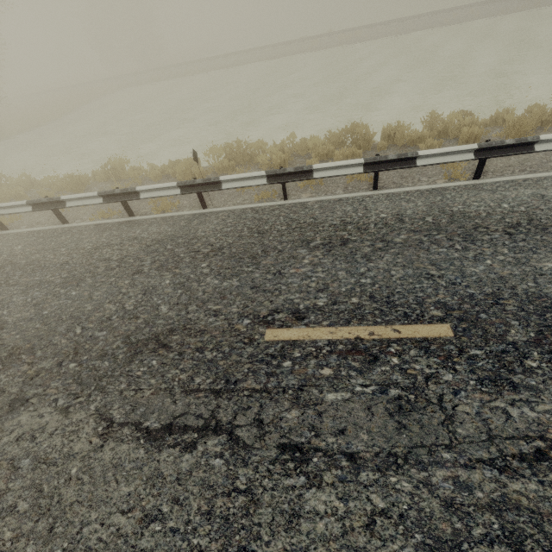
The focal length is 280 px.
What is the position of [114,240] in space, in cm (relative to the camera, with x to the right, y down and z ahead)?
(-361, -80, 616)

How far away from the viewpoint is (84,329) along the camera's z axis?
4219mm

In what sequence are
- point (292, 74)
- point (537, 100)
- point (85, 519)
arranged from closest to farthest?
1. point (85, 519)
2. point (537, 100)
3. point (292, 74)

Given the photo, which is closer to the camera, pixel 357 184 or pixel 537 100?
pixel 357 184

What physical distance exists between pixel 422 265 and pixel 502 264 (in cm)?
101

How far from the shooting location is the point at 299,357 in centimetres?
330

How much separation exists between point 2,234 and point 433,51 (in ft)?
92.2

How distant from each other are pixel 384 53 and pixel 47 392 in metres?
30.8

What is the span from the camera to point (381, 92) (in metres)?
14.2

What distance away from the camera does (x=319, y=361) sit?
3.22 m

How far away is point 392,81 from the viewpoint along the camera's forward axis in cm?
1566

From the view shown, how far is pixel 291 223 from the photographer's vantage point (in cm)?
548

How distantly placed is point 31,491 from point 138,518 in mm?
1252

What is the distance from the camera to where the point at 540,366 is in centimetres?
279

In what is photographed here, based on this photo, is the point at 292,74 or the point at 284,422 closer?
the point at 284,422

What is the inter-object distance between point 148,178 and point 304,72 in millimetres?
20564

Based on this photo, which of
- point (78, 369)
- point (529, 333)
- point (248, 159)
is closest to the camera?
point (529, 333)

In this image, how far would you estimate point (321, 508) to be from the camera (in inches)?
90.8

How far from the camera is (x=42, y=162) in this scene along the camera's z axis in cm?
1488

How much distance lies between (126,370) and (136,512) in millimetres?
1566

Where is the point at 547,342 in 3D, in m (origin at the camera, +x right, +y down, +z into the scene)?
(2.89, 0.71, 2.95)

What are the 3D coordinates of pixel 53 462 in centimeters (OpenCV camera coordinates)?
(-235, 197, 291)
